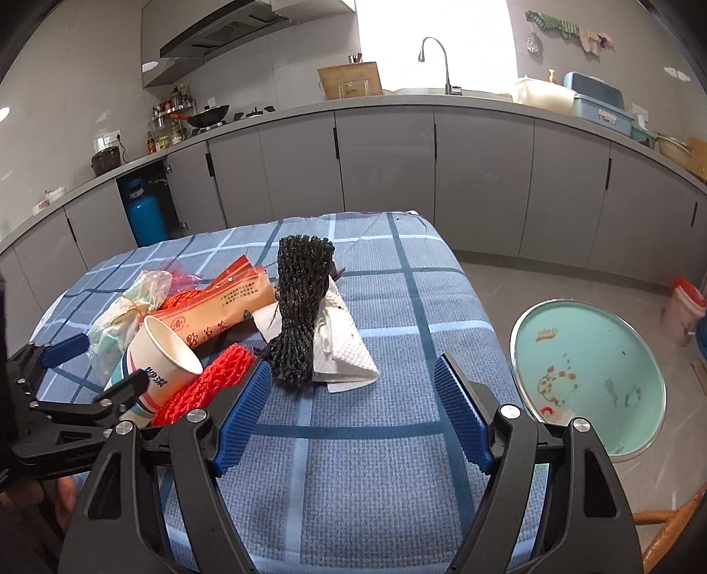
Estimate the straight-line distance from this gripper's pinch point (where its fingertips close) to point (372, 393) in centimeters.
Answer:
8.7

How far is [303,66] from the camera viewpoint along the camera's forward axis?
1.32m

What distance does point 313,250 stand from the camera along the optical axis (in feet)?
0.67

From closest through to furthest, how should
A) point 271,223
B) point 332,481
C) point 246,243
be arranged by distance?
point 332,481 → point 246,243 → point 271,223

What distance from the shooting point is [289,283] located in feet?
0.69

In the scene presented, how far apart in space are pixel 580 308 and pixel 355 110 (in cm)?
108.9

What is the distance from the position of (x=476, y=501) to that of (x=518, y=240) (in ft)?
4.00

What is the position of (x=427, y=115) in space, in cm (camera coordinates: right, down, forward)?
(30.8, -69.4, 89.1)

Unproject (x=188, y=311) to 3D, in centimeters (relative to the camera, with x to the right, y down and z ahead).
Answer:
(-16.4, 2.2, 24.4)

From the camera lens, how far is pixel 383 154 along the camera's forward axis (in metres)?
1.05

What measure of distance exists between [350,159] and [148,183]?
4.875 feet

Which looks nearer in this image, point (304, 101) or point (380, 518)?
point (380, 518)

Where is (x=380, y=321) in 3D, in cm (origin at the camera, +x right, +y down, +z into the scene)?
(3.0, 3.2, 26.9)

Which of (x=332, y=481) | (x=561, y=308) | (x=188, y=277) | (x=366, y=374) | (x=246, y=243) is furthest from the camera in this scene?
(x=246, y=243)

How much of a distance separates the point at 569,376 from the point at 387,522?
1.138 ft

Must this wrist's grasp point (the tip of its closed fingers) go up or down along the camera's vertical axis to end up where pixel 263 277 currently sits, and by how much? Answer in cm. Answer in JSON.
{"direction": "up", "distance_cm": 5.0}

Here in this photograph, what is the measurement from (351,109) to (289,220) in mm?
791

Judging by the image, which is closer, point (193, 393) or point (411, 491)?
point (411, 491)

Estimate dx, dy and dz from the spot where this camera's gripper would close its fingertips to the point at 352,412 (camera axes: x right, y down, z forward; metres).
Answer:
(0.001, 0.055, 0.060)

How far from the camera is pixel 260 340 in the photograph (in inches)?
10.35

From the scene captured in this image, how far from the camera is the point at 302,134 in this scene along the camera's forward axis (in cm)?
110.0

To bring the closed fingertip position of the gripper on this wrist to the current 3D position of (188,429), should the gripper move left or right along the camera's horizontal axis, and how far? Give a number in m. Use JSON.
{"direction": "left", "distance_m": 0.051}

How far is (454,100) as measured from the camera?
31.78 inches

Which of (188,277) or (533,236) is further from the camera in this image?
(533,236)

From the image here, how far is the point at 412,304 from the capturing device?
283 millimetres

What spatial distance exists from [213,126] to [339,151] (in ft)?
3.15

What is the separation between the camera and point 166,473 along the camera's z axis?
0.451 feet
